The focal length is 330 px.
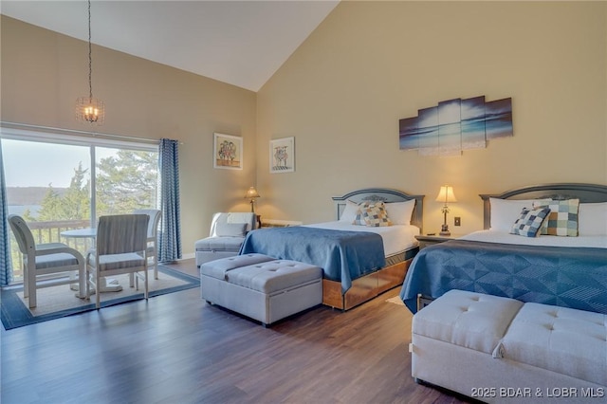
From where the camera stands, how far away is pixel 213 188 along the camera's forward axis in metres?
6.38

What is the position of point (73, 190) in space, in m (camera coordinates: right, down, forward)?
(-3.38, -0.17, 4.89)

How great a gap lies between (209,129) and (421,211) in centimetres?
408

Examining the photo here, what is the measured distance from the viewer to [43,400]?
1.93 m

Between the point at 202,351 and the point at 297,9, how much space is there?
17.2 feet

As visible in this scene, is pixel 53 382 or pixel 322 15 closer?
pixel 53 382

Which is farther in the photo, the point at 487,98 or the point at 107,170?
the point at 107,170

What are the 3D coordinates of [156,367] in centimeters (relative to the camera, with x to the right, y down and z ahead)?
(-101, 114, 230)

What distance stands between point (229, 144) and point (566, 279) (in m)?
5.72

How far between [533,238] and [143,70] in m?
5.85

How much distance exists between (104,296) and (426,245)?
3.97 metres

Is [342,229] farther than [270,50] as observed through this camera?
No

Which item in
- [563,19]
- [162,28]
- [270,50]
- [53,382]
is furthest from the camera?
[270,50]

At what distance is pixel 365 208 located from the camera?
484cm

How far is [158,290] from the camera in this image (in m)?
4.10

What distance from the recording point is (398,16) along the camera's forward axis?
4.98 metres

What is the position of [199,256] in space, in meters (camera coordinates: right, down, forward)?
(-1.64, 0.86, 5.25)

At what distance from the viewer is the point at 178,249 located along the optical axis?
19.0 feet

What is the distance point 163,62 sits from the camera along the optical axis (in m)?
5.59

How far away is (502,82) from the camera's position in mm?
4156

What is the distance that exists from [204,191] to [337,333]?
13.9ft

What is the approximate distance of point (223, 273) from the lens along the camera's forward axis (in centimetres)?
333

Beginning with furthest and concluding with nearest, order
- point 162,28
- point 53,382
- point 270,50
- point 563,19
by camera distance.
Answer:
point 270,50 → point 162,28 → point 563,19 → point 53,382
